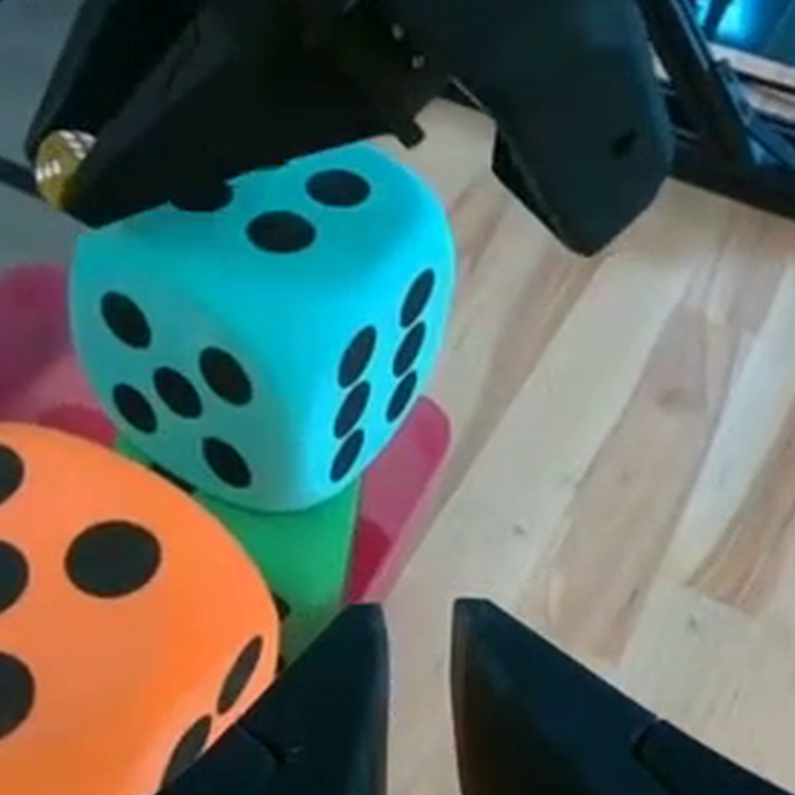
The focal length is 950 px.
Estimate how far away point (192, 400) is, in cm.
24.7
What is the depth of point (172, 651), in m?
0.161
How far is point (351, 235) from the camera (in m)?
0.233
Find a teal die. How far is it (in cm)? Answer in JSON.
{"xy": [258, 296], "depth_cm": 21.9}
